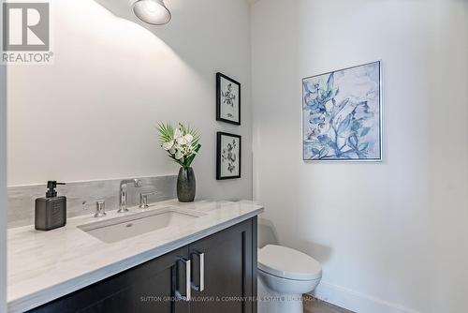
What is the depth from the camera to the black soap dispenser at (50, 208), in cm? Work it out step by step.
Opposite edges: (50, 180), (50, 230)
Actual span parallel to the image plane: about 17.3 cm
Span in the image = 230 - 180 = 50 px
Focal length: about 220 px
Distance = focal length * actual span / span in the image = 220 * 17.3 / 50 = 76.1 cm
